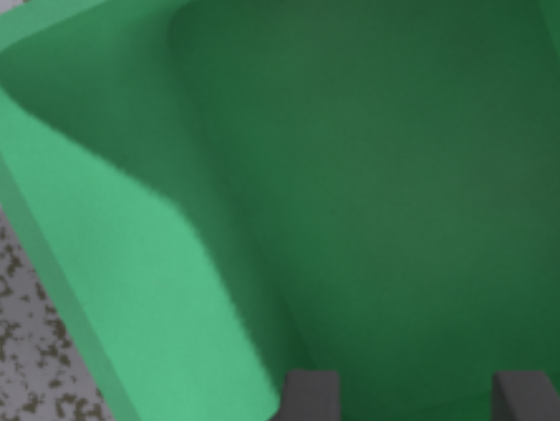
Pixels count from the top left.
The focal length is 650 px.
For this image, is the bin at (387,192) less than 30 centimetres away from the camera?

Yes.

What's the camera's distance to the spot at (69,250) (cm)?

13.0 centimetres.

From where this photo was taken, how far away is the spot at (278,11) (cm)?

17.9 centimetres.

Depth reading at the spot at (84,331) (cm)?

13.1 centimetres.

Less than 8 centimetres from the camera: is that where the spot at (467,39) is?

No.

